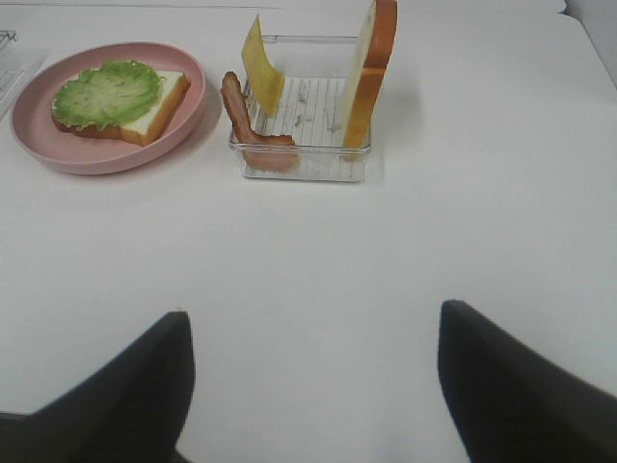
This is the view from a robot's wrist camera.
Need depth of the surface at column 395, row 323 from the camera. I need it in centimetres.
37.7 cm
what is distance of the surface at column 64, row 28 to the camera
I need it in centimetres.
66.3 cm
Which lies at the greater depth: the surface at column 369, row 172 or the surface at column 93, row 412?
The surface at column 369, row 172
